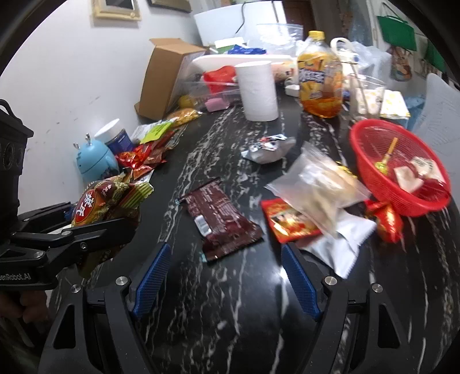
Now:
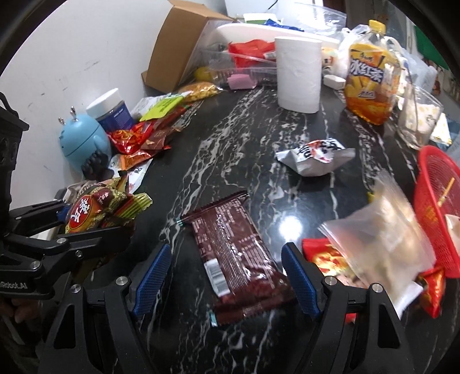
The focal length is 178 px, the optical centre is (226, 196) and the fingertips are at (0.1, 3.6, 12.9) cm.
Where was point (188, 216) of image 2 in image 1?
[183, 197]
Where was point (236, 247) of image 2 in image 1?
[213, 206]
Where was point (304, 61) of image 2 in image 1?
[258, 81]
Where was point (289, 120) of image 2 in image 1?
[253, 128]
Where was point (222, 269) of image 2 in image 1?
[206, 220]
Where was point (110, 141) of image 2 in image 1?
[118, 160]
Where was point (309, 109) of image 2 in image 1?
[268, 117]
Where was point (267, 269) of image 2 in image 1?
[234, 215]
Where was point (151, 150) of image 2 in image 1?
[152, 164]
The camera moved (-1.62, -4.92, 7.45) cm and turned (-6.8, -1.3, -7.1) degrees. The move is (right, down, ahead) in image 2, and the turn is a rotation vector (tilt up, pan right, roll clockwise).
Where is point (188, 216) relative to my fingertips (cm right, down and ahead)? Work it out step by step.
Same point in image 1: (183, 197)
Lens distortion: small
Without the rotation = (183, 197) rotated by (6.8, 1.3, 7.1) degrees = (188, 171)
Parallax in y = 171 − 216 = -45 px
Pixels from centre = 171 − 196 = -25 px
Depth = (focal length × move down − pixels from centre × move ahead) / parallax = (178 × (-4.92) − (-25) × 7.45) / (-45) = (-875.76 − (-186.25)) / (-45) = -689.51 / (-45) = 15.3 cm
Right of the camera = (x − centre x) × depth / focal length = (188 − 226) × 15.3 / 178 = -3.3 cm
Down from the camera = (y − centre y) × depth / focal length = (216 − 196) × 15.3 / 178 = 1.7 cm
Offset = (right, down, depth) − fingertips = (-3.3, 1.7, 15.3) − (0.1, 3.6, 12.9) = (-3.4, -1.9, 2.4) cm
Would the fingertips close on that exact spot? no
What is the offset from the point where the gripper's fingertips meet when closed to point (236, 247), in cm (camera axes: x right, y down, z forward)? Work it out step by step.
Same point in image 1: (213, 206)
Lens distortion: small
Without the rotation = (213, 206) rotated by (6.8, 1.3, 7.1) degrees = (217, 183)
Parallax in y = 183 − 247 = -64 px
Pixels from centre = 183 − 196 = -13 px
Depth = (focal length × move down − pixels from centre × move ahead) / parallax = (178 × (-4.92) − (-13) × 7.45) / (-64) = (-875.76 − (-96.85)) / (-64) = -778.91 / (-64) = 12.2 cm
Right of the camera = (x − centre x) × depth / focal length = (236 − 226) × 12.2 / 178 = 0.7 cm
Down from the camera = (y − centre y) × depth / focal length = (247 − 196) × 12.2 / 178 = 3.5 cm
Offset = (right, down, depth) − fingertips = (0.7, 3.5, 12.2) − (0.1, 3.6, 12.9) = (0.6, -0.1, -0.7) cm
Would the fingertips close on that exact spot? yes
